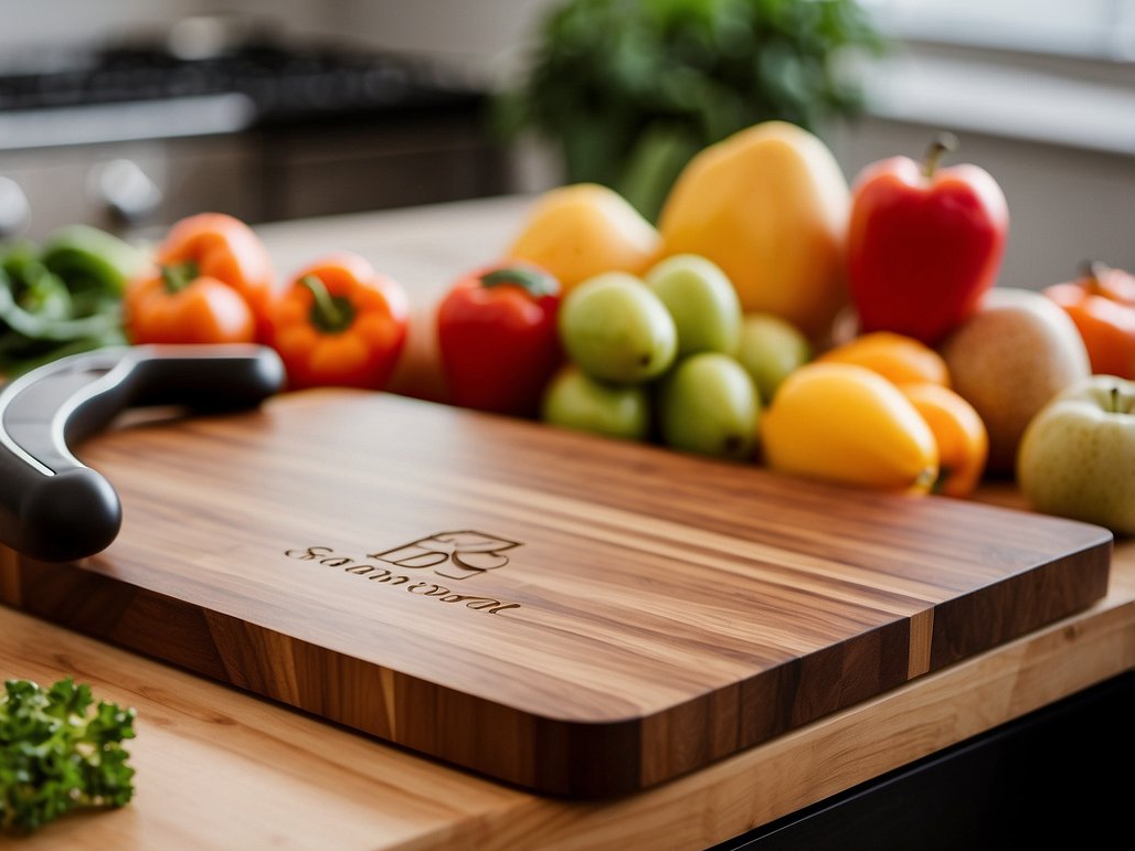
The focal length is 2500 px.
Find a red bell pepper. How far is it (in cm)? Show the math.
Pixel: (922, 244)
Opposite edges: (898, 332), (952, 139)
Span in pixels = sqrt((952 - 898)^2 + (332 - 139)^2) = 200 px
Actual span ≈ 9.8 cm
Distance = focal length * actual span / span in pixels = 2500 * 9.8 / 200 = 122.5 cm
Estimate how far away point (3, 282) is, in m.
1.48
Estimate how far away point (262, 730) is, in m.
0.95
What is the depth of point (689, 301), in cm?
122.4
